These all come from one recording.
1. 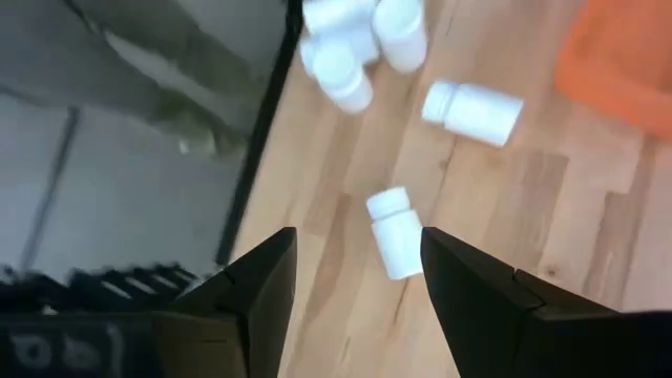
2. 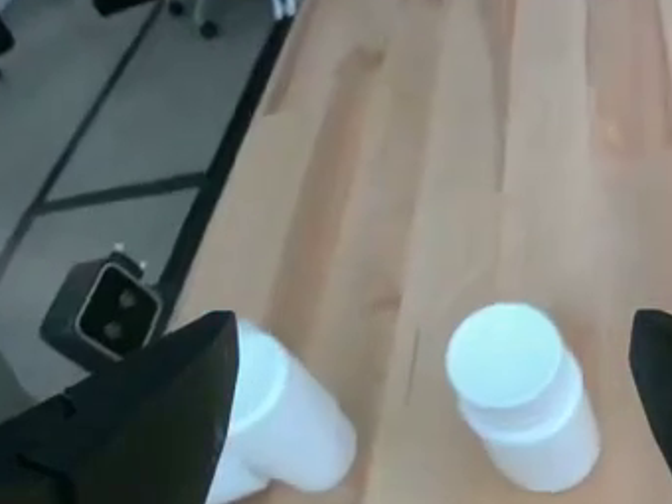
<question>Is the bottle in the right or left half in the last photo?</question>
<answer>right</answer>
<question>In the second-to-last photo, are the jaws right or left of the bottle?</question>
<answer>left</answer>
